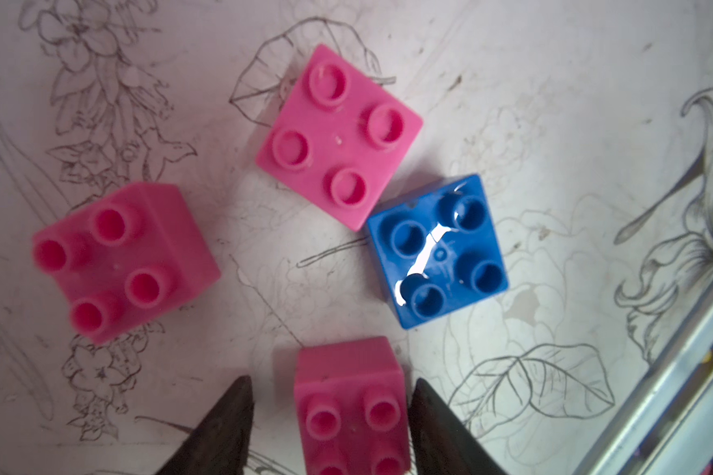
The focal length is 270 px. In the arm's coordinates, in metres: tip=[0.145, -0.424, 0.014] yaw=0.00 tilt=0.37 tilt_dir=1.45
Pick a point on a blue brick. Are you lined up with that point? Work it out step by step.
Blue brick: at (433, 237)
Spot straight below the gripper: (333, 393)
Error right in the picture ≈ 0.026 m
Error up in the picture ≈ 0.053 m
Picture right, in the arm's axes = (cos(yaw), sin(yaw)) = (cos(0.00), sin(0.00)) = (1.000, 0.000)
Picture up, in the arm's axes = (-sin(yaw), cos(yaw)) = (0.000, 1.000)
Move = error right · picture right + error up · picture up = 0.026 · (1.000, 0.000) + 0.053 · (0.000, 1.000) = (0.026, 0.053) m
Target = tip + move = (0.145, -0.424) + (0.026, 0.053) = (0.171, -0.371) m
Length of the move = √(0.026² + 0.053²) = 0.059 m
Lined up (within 0.02 m)? 0.059 ≥ 0.02, so no
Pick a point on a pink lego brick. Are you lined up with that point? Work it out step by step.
Pink lego brick: at (344, 132)
Spot straight below the gripper: (333, 393)
Error right in the picture ≈ 0.002 m
Error up in the picture ≈ 0.078 m
Picture right, in the arm's axes = (cos(yaw), sin(yaw)) = (cos(0.00), sin(0.00)) = (1.000, 0.000)
Picture up, in the arm's axes = (-sin(yaw), cos(yaw)) = (0.000, 1.000)
Move = error right · picture right + error up · picture up = 0.002 · (1.000, 0.000) + 0.078 · (0.000, 1.000) = (0.002, 0.078) m
Target = tip + move = (0.145, -0.424) + (0.002, 0.078) = (0.147, -0.346) m
Length of the move = √(0.002² + 0.078²) = 0.078 m
Lined up (within 0.02 m)? 0.078 ≥ 0.02, so no
